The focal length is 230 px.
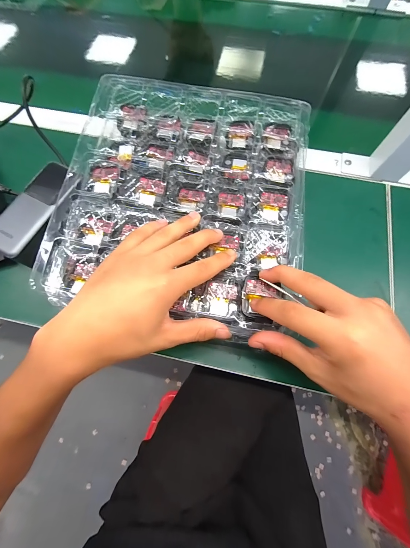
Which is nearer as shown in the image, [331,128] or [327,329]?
[327,329]

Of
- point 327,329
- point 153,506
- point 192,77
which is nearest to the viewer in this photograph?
point 327,329

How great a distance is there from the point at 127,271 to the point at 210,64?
116.1cm

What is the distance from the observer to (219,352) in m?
0.267

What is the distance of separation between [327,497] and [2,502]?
1.016 meters

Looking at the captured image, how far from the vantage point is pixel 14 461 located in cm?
21.3

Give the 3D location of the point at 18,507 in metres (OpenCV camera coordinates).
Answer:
(-0.598, 0.748, 0.738)

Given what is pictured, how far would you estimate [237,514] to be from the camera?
32.7 cm

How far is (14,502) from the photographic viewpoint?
0.740 meters

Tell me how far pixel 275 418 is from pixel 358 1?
82.0 cm

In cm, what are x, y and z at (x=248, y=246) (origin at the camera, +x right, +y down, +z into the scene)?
(4.6, -2.9, 24.6)

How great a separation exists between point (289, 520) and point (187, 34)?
130.1 cm

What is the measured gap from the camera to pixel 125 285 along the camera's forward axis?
18.0 centimetres

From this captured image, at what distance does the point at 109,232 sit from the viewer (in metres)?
0.252

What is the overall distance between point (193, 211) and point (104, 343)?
0.502ft

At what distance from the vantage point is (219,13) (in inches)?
37.53

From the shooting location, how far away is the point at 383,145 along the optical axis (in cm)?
31.8

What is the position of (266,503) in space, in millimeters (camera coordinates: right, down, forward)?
(85, 316, 318)

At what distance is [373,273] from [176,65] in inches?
42.12

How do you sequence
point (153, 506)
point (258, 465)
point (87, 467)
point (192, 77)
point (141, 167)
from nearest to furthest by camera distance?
point (141, 167), point (153, 506), point (258, 465), point (87, 467), point (192, 77)

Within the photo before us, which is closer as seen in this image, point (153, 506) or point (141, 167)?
point (141, 167)

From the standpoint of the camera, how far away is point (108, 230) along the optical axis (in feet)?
0.828

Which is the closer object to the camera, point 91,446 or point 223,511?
point 223,511
